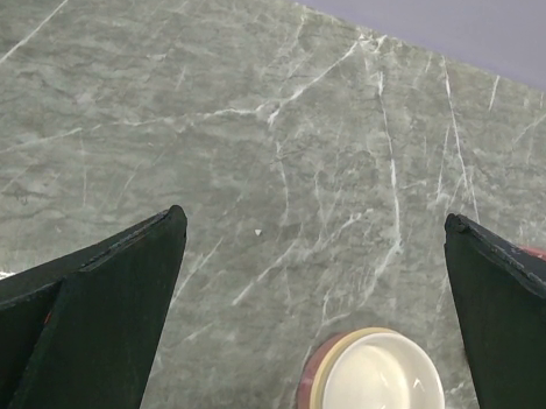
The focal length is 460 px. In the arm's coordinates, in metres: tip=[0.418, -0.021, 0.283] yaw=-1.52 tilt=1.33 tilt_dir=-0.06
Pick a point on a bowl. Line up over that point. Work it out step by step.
Bowl: pixel (370, 386)
Spot straight below the gripper: (192, 310)
Offset right in the image ≈ 0.157 m
Offset up in the image ≈ -0.055 m
Image right, in the arm's axes = (cos(yaw), sin(yaw)) = (cos(-1.52), sin(-1.52)) = (0.051, -0.999)
Image up, in the arm's axes = (-sin(yaw), cos(yaw)) = (0.999, 0.051)
Move = offset right × image right + offset up × image up = 0.157 × (0.051, -0.999) + (-0.055) × (0.999, 0.051) = (-0.047, -0.160) m
New position = tip + move = (0.418, -0.021) + (-0.047, -0.160) = (0.371, -0.181) m
Length of the move = √((-0.047)² + (-0.160)²) = 0.167 m
Lined up before the move (within 0.02 m)? 0.167 ≥ 0.02, so no
